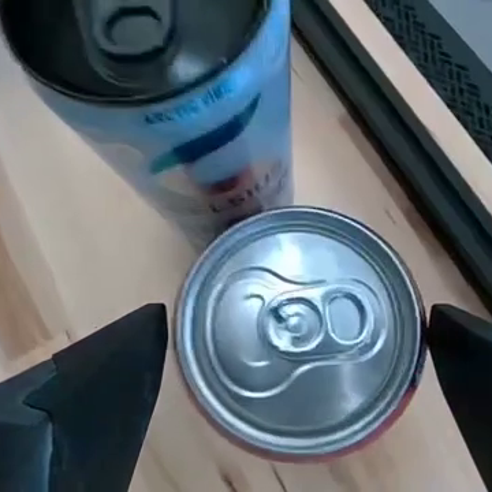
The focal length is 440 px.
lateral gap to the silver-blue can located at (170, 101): 2.6 cm to the left.
